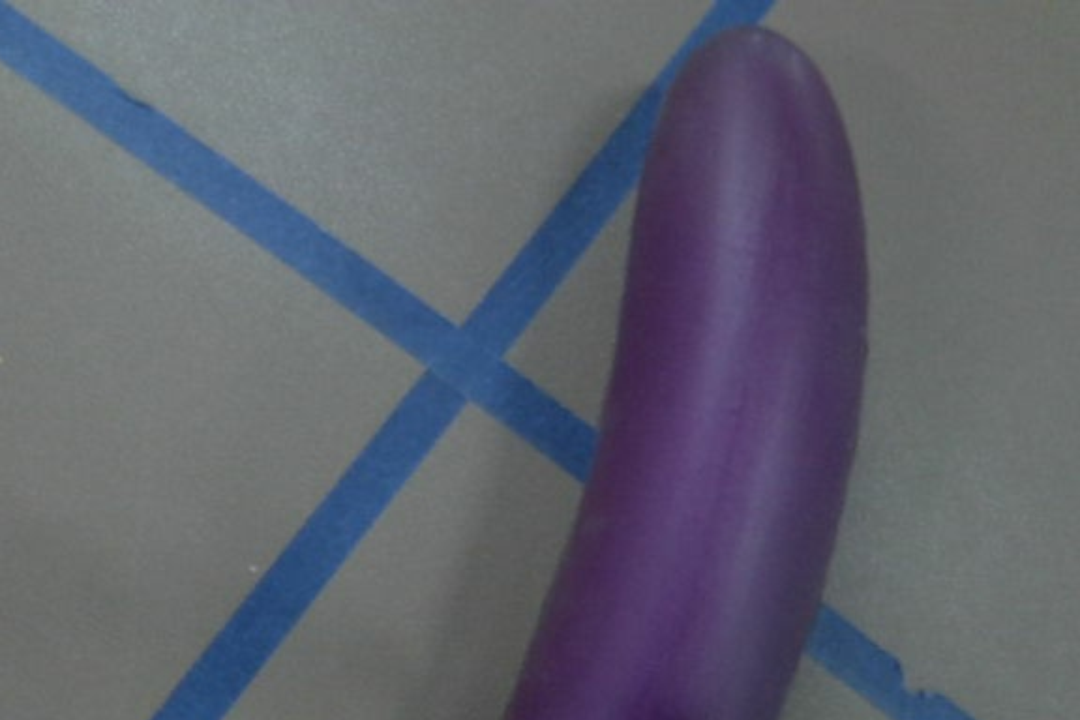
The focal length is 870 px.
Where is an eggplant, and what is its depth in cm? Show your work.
Position in the image: (679, 608)
Opposite edges: (595, 462), (834, 532)
Size in pixels = sqrt((834 - 595)^2 + (532 - 462)^2) = 249 px
Real size ≈ 3.8 cm
Distance from the camera = focal length * real size / size in pixels = 870 * 3.8 / 249 = 13.3 cm
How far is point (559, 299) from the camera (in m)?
0.169
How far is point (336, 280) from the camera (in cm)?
16.6
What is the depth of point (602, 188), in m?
0.172
